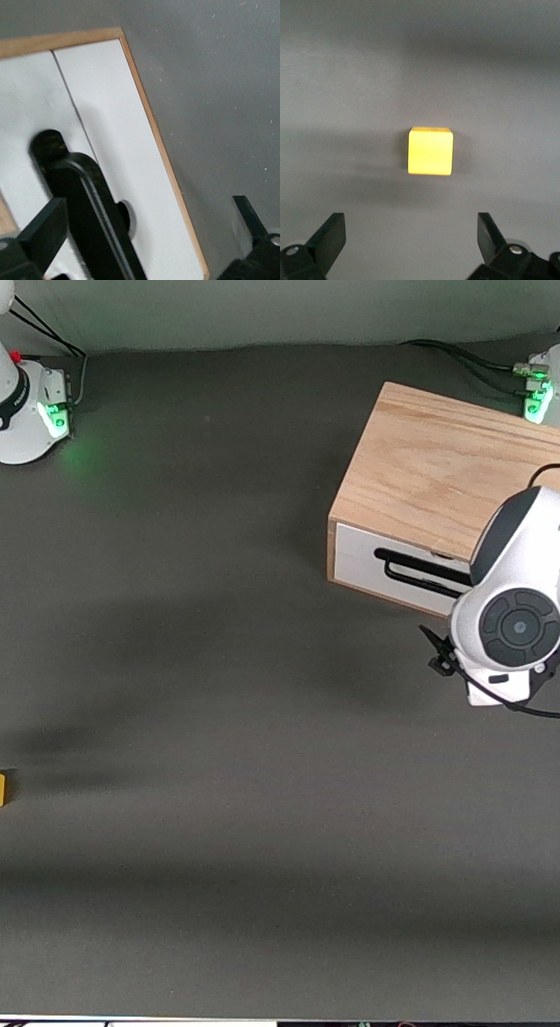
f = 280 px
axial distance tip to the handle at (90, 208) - 21 millimetres
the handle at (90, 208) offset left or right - left 41 millimetres
